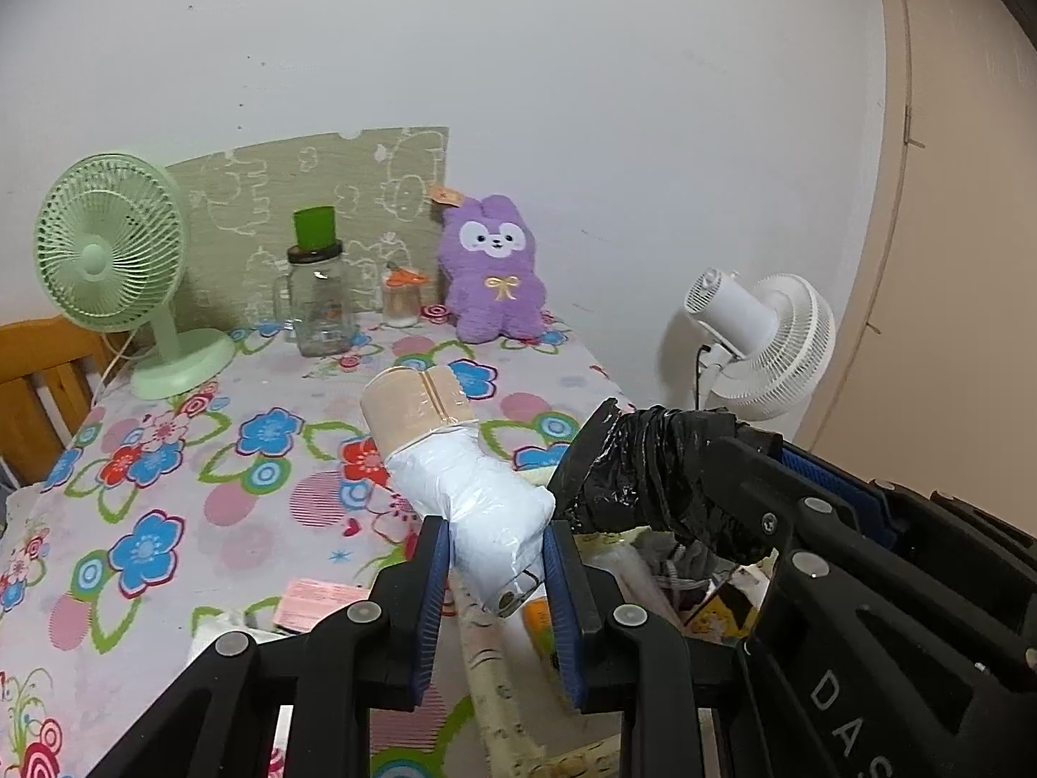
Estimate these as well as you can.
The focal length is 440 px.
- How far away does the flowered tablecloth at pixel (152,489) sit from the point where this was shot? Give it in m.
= 0.333
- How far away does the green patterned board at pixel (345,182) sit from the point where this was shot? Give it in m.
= 0.543
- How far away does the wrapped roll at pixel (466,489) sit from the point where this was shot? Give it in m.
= 0.122
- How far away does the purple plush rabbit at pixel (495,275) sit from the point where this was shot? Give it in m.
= 0.552
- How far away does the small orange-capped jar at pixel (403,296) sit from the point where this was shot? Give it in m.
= 0.584
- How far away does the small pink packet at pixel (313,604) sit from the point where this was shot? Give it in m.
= 0.257
